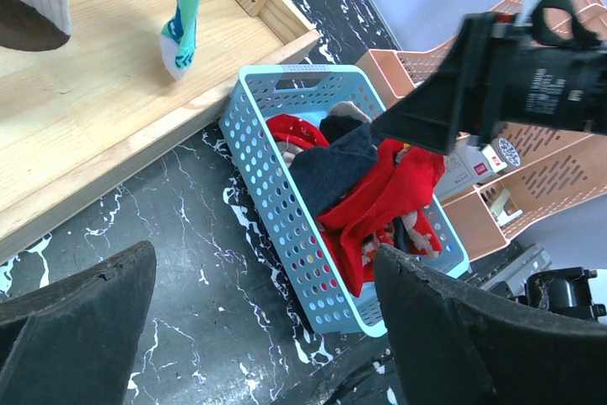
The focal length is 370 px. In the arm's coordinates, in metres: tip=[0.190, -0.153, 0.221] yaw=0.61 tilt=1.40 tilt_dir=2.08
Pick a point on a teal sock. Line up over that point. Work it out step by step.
Teal sock: at (177, 38)
Going straight down, the gripper lands at: (144, 327)
Gap right in the image ≈ -0.027 m, ignoring height (the point only appears right of the landing spot because of the viewpoint)
Gap up in the image ≈ 0.276 m
Image right, in the arm's axes = (cos(yaw), sin(yaw)) = (cos(0.61), sin(0.61)) = (0.820, 0.573)
Image up, in the arm's axes = (-sin(yaw), cos(yaw)) = (-0.573, 0.820)
Move = gap right × image right + gap up × image up = -0.027 × (0.820, 0.573) + 0.276 × (-0.573, 0.820) = (-0.180, 0.211) m
Goal = tip + move = (0.190, -0.153) + (-0.180, 0.211) = (0.010, 0.058) m
Length of the move = √((-0.180)² + 0.211²) = 0.277 m
Already lined up (within 0.02 m)? 0.277 ≥ 0.02, so no
